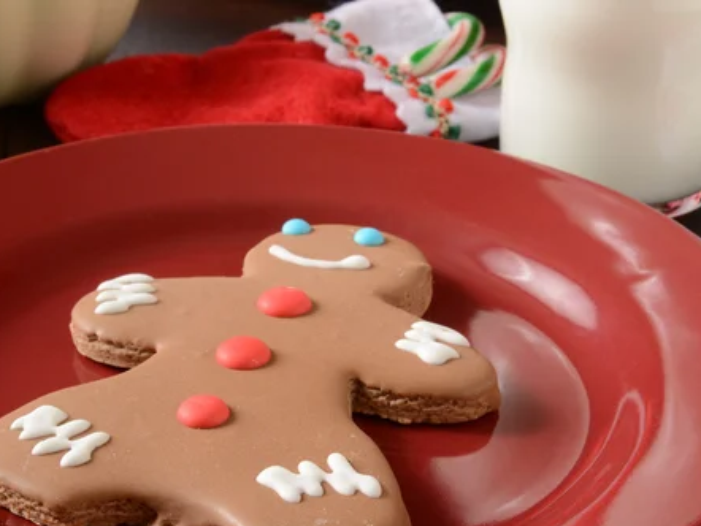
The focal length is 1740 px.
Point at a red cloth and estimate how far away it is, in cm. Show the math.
Location: (218, 91)
Endpoints: (49, 97), (389, 100)
Size in pixels = √((389 - 49)² + (100 - 97)²) = 340 px
Actual size ≈ 10.3 cm
Depth = focal length × actual size / size in pixels = 1740 × 10.3 / 340 = 52.7 cm
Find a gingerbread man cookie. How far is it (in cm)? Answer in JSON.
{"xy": [245, 406], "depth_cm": 36.6}
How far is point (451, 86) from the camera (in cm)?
52.6
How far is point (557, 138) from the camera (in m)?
0.471
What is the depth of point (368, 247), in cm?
42.6
